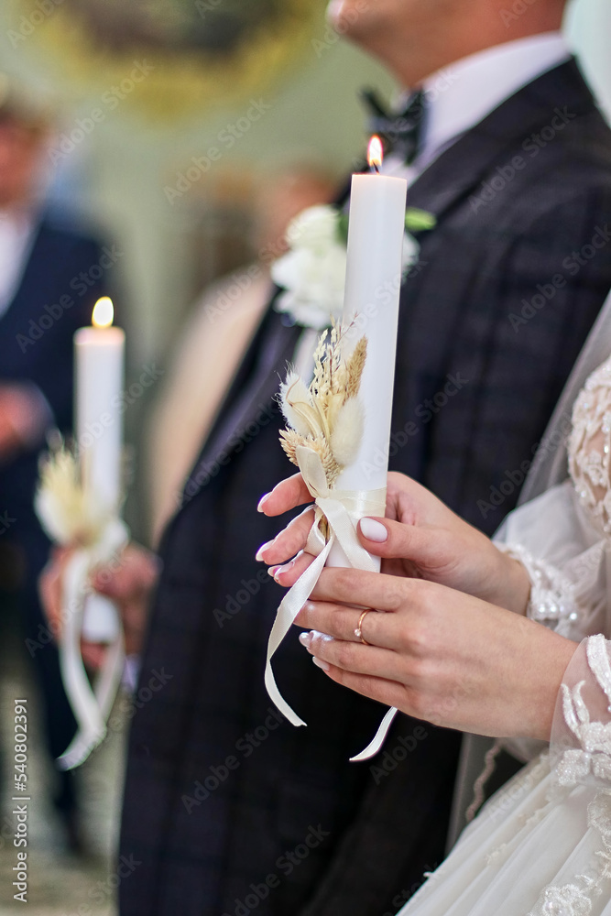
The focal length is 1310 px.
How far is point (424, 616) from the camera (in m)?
0.664
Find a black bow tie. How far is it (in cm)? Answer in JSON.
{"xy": [397, 124], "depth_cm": 97.5}
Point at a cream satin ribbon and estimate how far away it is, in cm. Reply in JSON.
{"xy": [320, 548], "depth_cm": 67.4}
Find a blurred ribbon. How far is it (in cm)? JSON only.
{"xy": [70, 655], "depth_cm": 94.4}
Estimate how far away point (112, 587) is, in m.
0.986
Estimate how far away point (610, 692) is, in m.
0.670
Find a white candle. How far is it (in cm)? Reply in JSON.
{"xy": [372, 317], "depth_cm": 64.5}
